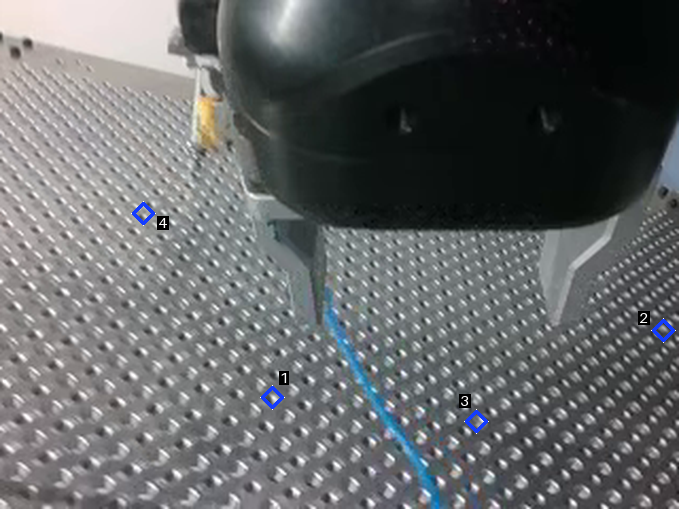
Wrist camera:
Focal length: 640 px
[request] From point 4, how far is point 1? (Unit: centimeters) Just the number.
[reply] 20.4
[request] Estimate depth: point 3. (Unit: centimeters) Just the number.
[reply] 40.5
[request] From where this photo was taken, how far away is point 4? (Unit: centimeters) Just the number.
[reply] 51.1
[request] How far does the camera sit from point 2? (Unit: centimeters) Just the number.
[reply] 53.4
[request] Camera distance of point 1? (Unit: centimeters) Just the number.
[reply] 38.6
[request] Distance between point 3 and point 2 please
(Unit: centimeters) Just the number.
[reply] 23.2
